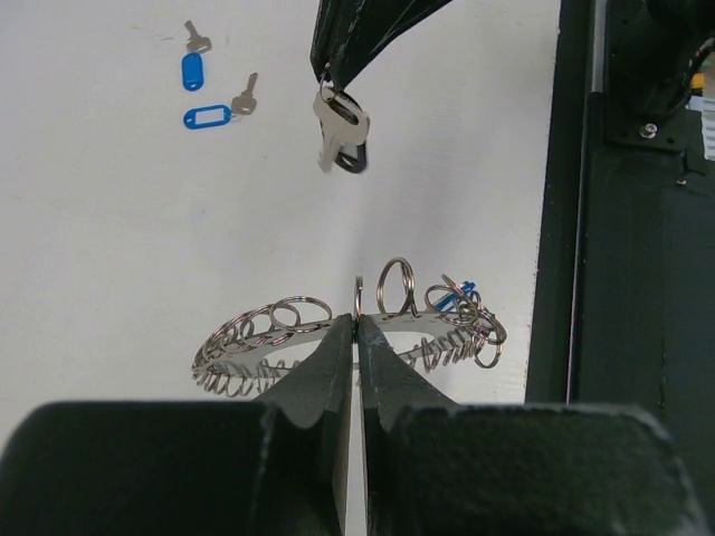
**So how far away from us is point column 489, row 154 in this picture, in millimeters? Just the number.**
406

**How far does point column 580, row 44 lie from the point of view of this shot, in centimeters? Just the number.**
46

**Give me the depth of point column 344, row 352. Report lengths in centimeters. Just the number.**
11

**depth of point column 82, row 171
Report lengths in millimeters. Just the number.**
420

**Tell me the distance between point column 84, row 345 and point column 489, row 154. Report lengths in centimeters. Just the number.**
39

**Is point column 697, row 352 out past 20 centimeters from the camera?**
yes

